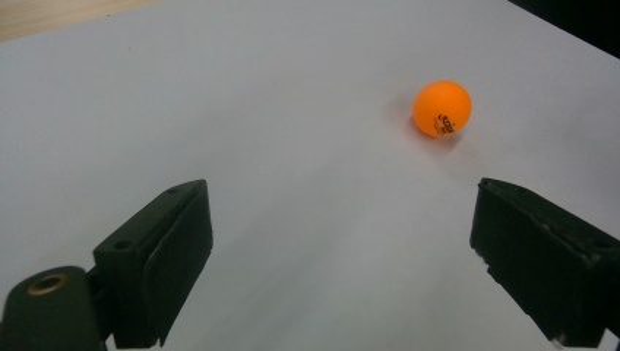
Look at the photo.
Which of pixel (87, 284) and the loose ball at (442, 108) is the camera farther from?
loose ball at (442, 108)

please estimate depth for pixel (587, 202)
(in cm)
23.0

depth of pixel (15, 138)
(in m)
0.189

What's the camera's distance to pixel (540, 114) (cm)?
27.7

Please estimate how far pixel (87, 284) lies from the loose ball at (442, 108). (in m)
0.213

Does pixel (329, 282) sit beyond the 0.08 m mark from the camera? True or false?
True

